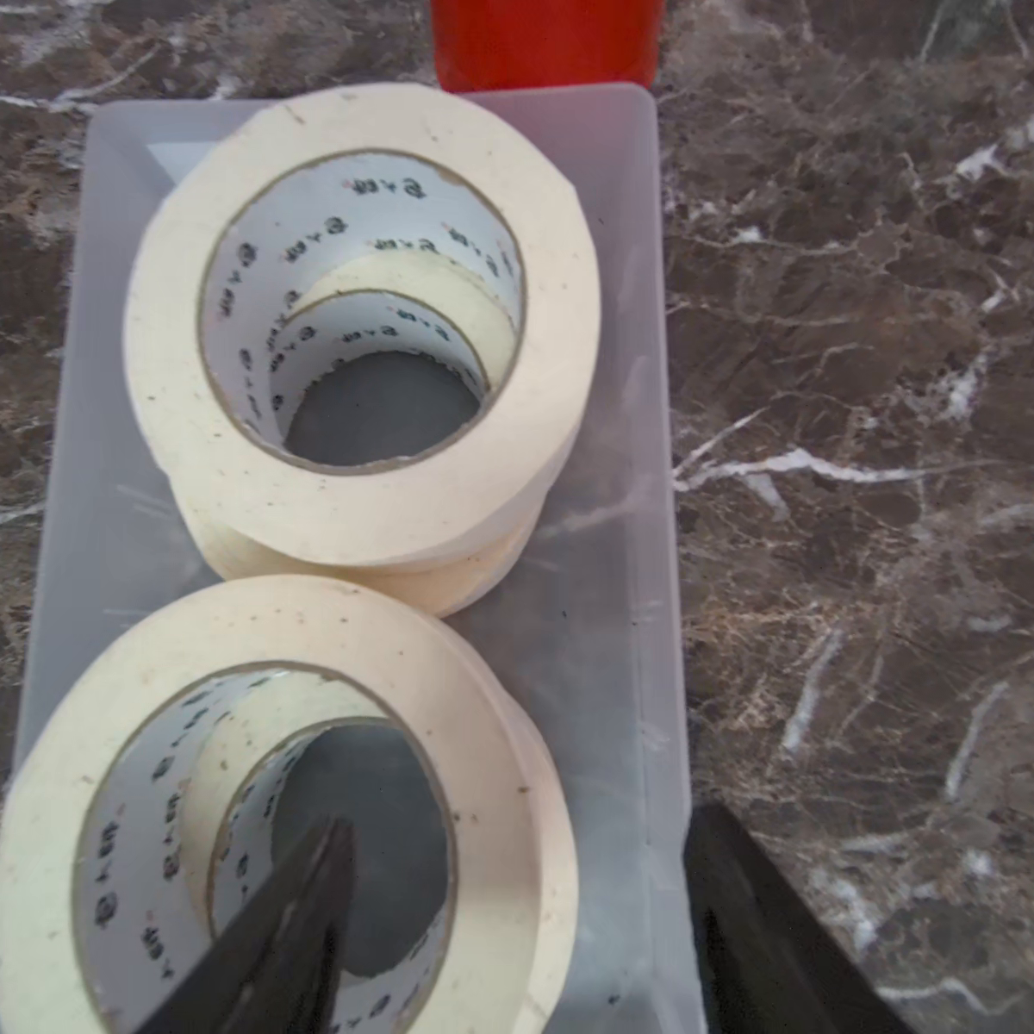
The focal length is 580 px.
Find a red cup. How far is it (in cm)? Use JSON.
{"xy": [546, 44], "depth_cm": 19.5}
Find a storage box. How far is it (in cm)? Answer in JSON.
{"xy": [626, 501], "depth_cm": 20.8}
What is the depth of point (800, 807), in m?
0.191
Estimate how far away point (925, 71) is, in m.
0.238
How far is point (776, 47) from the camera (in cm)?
24.2
